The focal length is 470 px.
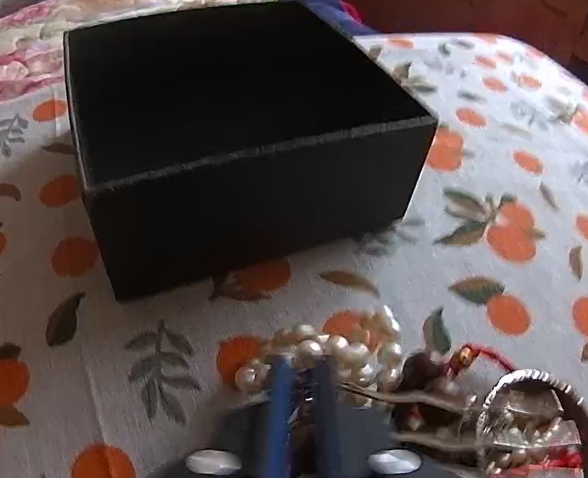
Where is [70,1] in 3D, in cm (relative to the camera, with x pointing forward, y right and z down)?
(106.2, -60.8, -64.6)

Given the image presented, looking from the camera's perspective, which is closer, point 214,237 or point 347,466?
point 347,466

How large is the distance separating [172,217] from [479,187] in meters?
0.164

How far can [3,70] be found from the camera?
0.845 metres

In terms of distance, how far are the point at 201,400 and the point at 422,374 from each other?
71mm

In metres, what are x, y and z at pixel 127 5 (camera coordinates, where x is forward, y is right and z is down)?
(1.071, -0.434, -0.609)

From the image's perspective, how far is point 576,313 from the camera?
18.5 cm

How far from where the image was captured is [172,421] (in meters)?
0.139

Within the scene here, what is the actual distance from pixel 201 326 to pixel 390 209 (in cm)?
9.1

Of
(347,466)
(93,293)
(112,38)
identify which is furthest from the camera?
(112,38)

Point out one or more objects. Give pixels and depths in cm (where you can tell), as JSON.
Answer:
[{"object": "open black box", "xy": [257, 207], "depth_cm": 15.8}, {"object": "pearl necklace", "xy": [342, 348]}]

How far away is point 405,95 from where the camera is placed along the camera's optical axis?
0.586 feet

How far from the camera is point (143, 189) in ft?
0.428

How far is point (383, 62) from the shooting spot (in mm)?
316

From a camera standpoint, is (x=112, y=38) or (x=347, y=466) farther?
(x=112, y=38)

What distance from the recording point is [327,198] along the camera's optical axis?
171 mm

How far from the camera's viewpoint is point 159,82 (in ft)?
0.749

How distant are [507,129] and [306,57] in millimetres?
141
